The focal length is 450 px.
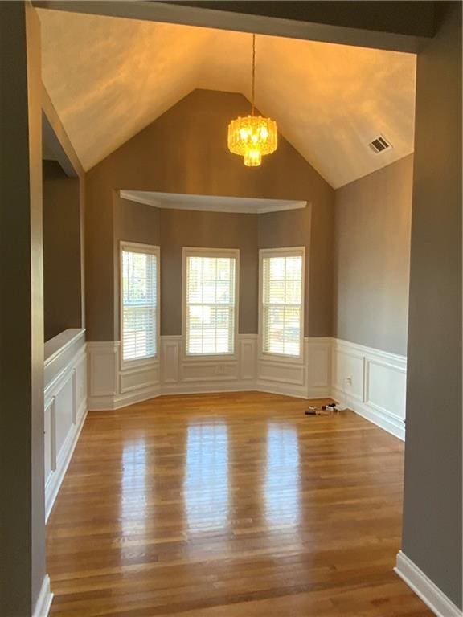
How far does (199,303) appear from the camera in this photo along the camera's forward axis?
21.9 ft

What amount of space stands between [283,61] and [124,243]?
284 cm

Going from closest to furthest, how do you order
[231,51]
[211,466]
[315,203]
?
[211,466], [231,51], [315,203]

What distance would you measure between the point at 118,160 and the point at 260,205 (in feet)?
6.85

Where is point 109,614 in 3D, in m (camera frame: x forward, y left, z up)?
(2.15, 0.58, -1.47)

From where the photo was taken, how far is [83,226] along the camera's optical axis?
5.45 m

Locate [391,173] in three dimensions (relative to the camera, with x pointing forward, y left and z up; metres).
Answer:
(5.00, -1.78, 1.50)

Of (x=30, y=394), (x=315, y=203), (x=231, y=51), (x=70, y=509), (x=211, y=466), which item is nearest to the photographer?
(x=30, y=394)

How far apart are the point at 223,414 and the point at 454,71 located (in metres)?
4.38

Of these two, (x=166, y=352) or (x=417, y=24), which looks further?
(x=166, y=352)

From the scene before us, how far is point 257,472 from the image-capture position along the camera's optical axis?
384 centimetres

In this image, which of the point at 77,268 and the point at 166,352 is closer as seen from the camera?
the point at 77,268

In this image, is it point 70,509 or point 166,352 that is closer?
point 70,509

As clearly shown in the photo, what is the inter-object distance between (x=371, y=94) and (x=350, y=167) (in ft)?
4.47

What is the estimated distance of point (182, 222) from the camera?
21.5 feet

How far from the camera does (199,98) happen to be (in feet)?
19.1

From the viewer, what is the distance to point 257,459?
4148 millimetres

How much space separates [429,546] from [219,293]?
4887mm

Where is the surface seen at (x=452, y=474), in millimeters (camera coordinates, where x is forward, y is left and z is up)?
(2086, -1023, -770)

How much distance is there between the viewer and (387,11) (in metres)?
2.16

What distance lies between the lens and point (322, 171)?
6.16 metres

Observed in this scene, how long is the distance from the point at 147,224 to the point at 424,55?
4504mm

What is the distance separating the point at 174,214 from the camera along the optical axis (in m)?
6.52
